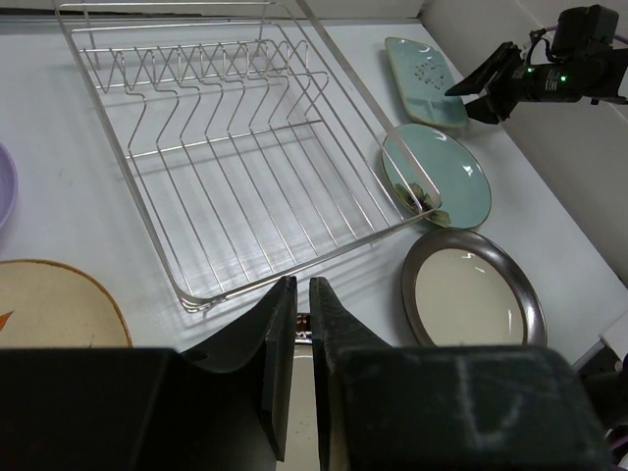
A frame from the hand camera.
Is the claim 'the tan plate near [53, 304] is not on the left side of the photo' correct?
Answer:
no
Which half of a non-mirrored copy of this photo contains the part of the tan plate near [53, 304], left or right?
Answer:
left
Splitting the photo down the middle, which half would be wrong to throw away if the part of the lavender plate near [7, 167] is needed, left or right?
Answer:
left
